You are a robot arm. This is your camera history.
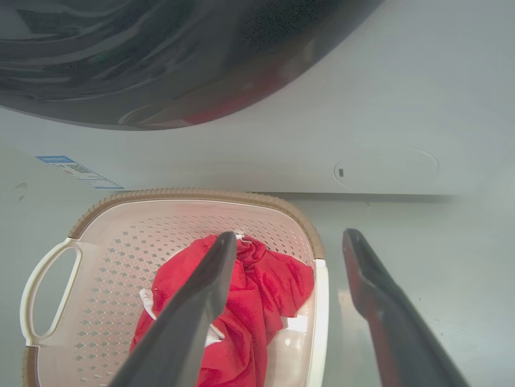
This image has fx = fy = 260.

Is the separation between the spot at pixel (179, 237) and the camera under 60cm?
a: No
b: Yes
b
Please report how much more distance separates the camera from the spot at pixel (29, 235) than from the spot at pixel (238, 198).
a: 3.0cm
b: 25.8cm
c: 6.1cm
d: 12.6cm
b
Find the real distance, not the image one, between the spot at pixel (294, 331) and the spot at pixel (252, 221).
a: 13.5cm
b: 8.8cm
a
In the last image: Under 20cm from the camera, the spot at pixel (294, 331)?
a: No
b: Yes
a
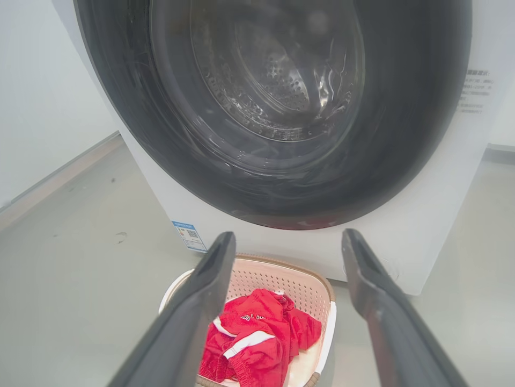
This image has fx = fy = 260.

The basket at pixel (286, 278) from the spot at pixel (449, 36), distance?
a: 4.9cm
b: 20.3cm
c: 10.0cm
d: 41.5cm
d
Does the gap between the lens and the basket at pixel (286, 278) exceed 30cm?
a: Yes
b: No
a
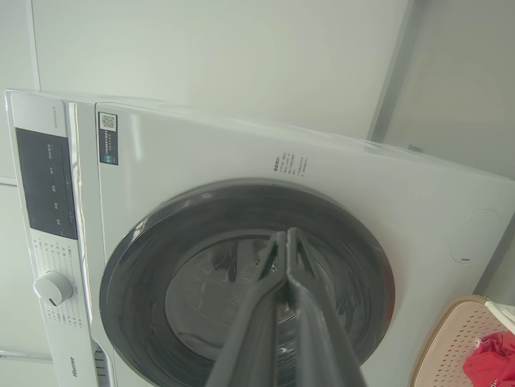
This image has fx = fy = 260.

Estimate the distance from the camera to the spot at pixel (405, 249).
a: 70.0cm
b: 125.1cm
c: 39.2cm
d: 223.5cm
c
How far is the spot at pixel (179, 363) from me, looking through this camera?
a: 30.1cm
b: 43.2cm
b
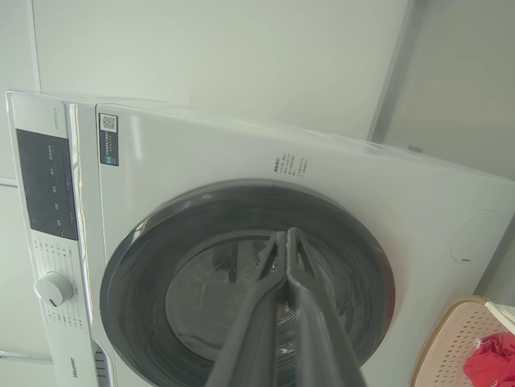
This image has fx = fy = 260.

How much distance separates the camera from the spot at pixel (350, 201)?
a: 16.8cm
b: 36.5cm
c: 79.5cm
b
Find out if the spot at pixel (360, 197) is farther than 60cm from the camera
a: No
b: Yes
a
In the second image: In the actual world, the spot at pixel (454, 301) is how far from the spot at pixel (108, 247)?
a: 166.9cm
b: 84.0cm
b
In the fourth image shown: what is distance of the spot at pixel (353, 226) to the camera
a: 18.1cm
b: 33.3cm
b
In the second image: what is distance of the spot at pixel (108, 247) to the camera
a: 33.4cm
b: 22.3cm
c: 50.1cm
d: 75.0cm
d
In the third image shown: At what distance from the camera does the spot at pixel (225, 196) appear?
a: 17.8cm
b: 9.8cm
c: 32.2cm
c
